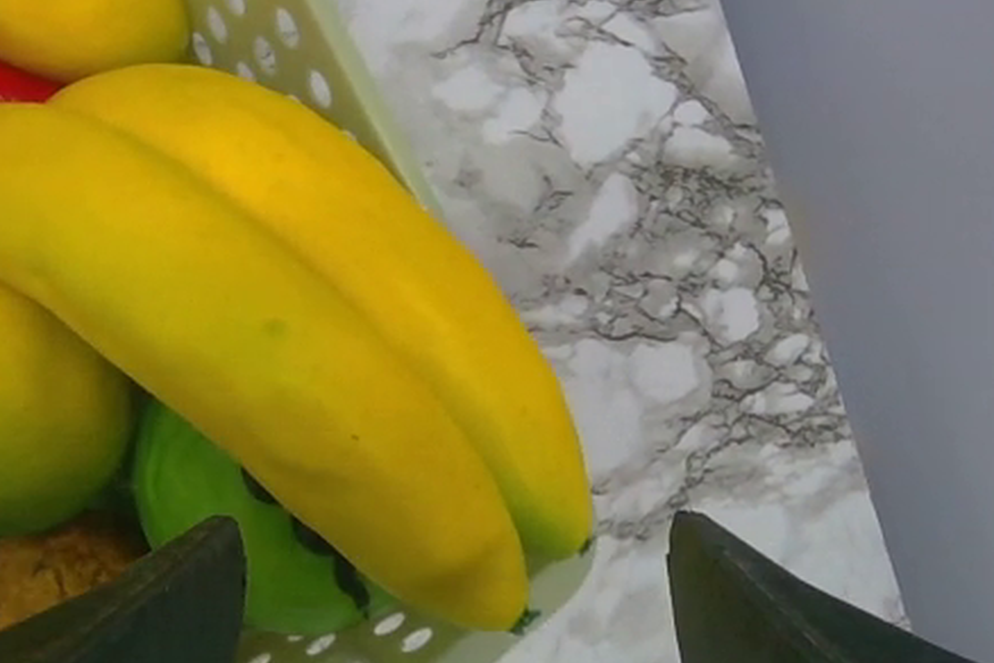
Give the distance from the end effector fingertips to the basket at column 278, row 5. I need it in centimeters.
approximately 12.8 centimeters
